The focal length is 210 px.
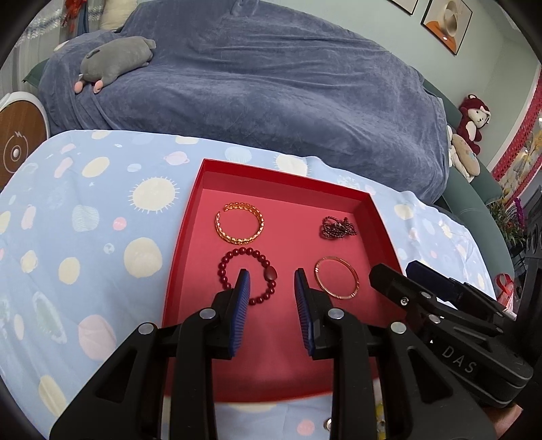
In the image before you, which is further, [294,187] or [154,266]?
[294,187]

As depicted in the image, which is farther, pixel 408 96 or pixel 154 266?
pixel 408 96

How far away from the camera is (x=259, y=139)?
72.5 cm

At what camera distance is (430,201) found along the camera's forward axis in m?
0.96

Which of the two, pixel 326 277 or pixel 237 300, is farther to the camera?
pixel 326 277

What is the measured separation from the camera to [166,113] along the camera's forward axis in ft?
2.02

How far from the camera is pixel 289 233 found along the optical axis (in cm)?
26.0

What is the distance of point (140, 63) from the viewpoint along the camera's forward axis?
0.66 m

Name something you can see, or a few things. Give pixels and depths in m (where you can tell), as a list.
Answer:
- dark bead chain (337, 227)
- dark red bead bracelet (270, 272)
- blue-grey blanket (271, 85): 0.793 m
- red tray (183, 237): 0.179 m
- thin rose-gold bangle (334, 259)
- gold cuff bracelet (240, 227)

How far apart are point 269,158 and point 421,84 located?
62.54 inches

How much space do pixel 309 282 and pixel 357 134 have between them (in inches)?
29.73

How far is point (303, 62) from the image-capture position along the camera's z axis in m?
0.84

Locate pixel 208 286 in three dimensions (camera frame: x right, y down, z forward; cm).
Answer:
(-6.1, 6.5, 19.0)

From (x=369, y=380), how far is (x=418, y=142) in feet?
4.34

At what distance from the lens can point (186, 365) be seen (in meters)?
0.05

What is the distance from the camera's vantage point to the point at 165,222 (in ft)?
0.73

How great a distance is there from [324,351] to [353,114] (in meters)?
1.05

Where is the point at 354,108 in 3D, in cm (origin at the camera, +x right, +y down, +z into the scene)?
(42.8, -57.6, 91.1)
